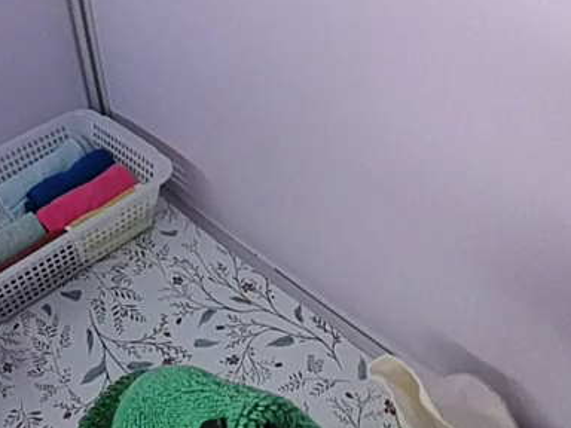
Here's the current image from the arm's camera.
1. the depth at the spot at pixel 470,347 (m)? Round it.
approximately 0.49 metres
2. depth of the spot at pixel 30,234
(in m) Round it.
approximately 0.61 metres
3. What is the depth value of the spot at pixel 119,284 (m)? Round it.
approximately 0.64 metres
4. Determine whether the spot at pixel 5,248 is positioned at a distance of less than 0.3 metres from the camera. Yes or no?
no
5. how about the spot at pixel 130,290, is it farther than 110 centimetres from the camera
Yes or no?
no
